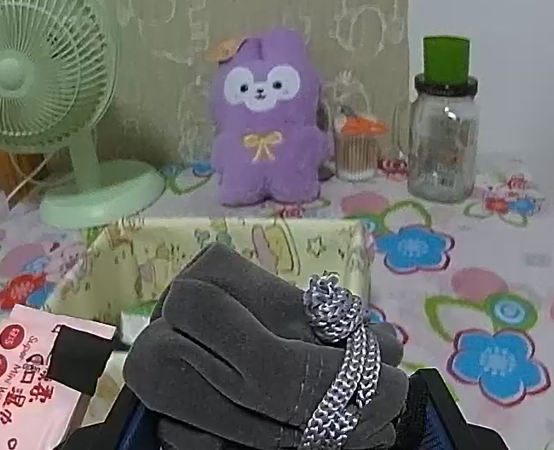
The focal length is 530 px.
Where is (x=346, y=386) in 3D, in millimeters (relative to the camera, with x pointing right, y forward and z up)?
(13, 91, -29)

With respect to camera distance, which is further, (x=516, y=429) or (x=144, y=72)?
(x=144, y=72)

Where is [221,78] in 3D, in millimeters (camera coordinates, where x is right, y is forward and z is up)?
(-68, 623, 179)

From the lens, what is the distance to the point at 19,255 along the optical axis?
22.16 inches

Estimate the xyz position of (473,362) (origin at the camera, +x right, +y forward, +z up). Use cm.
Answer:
(14.7, 36.4, -10.2)

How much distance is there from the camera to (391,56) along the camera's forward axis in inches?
25.65

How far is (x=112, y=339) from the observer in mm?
135

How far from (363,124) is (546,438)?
40.7 cm

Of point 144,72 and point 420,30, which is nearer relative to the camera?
point 420,30

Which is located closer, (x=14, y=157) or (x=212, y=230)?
(x=212, y=230)

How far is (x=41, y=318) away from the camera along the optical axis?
0.141m

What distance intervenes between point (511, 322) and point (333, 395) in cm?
36.2

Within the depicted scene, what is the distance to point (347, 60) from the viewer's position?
2.171ft

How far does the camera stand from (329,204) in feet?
1.982

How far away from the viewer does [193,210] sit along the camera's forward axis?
2.046 ft

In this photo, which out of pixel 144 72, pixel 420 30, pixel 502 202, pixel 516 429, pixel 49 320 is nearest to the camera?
pixel 49 320

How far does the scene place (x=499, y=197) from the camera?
587mm

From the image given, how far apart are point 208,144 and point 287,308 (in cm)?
66.1

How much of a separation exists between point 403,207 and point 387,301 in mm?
171

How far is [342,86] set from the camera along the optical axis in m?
0.680

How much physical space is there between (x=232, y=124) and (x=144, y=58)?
0.638 ft

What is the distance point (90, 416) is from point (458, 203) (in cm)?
53.1

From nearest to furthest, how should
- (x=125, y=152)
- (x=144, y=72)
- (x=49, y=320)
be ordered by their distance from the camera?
(x=49, y=320) → (x=144, y=72) → (x=125, y=152)
